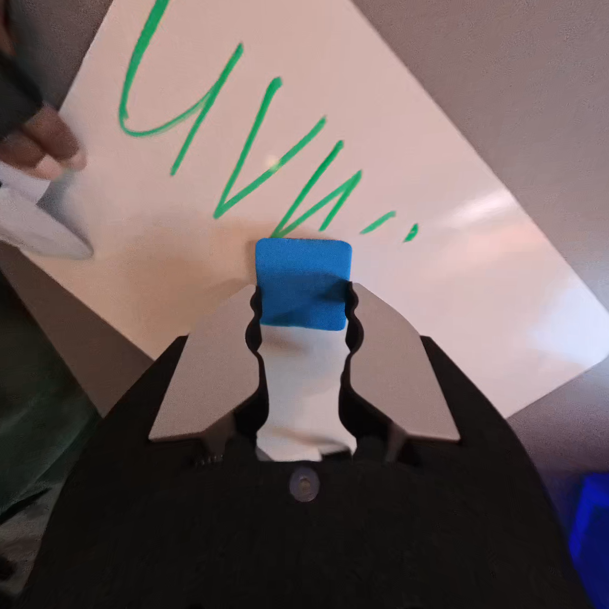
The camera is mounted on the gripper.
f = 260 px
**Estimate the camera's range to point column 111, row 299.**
Estimated at 17.1 cm.

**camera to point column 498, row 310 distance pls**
Roughly 15.0 cm from the viewpoint.

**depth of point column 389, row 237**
Estimated at 14.4 cm.

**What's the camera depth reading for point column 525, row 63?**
The camera is 11.9 cm from point column 525, row 63.

